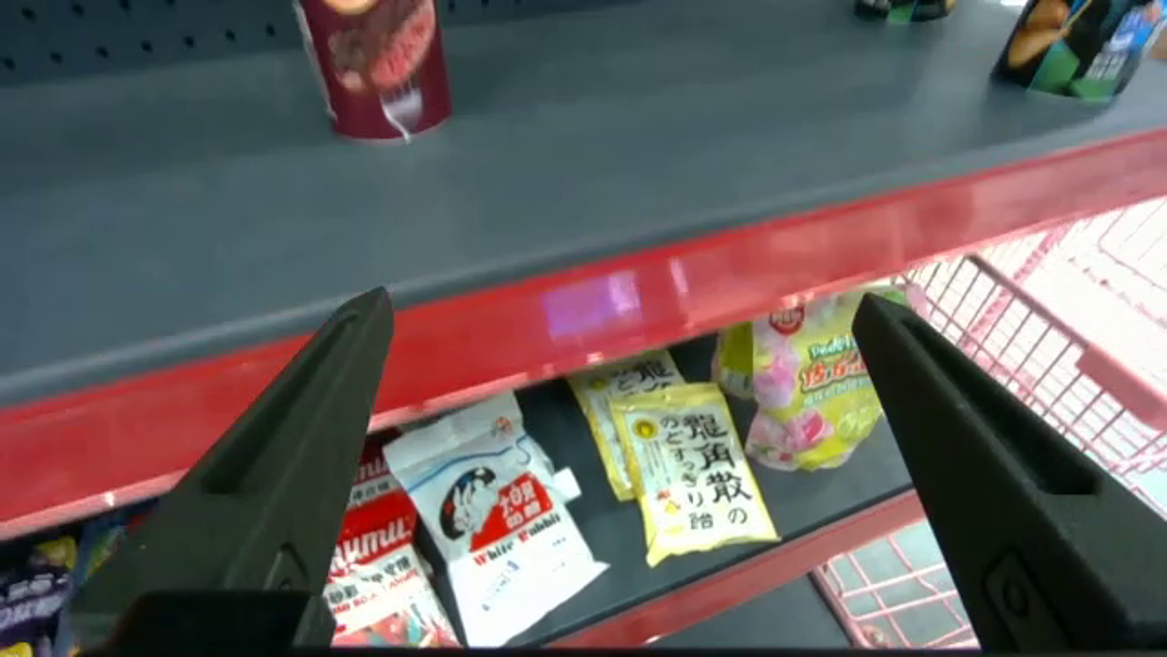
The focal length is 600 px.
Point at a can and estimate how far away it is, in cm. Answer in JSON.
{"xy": [371, 37], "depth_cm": 27.5}
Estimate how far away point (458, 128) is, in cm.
32.2
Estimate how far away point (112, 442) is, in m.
0.202
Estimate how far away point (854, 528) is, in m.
0.626
